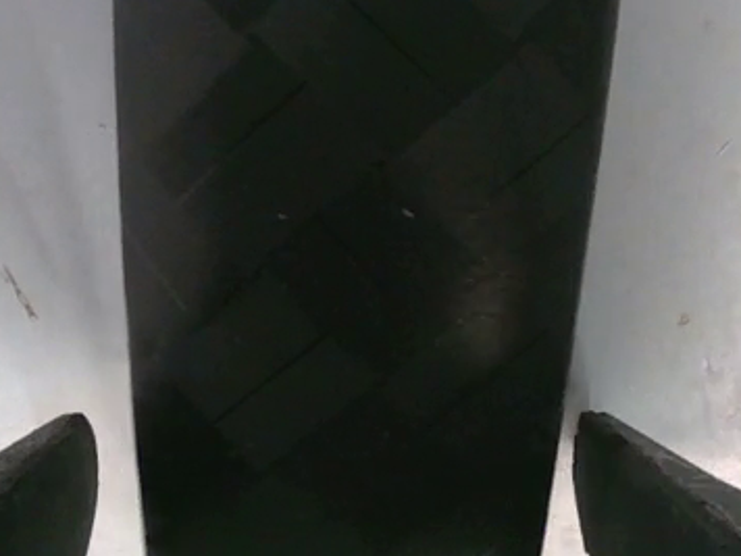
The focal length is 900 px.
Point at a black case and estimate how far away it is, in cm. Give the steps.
Location: (363, 307)
Endpoints: (125, 296), (577, 296)
Apparent size = 577 − 125 = 452 px
Actual size ≈ 6.0 cm
Distance from the camera = focal length × actual size / apparent size = 900 × 6.0 / 452 = 11.9 cm
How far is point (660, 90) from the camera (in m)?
0.130
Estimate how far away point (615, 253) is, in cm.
14.0
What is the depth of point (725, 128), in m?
0.130
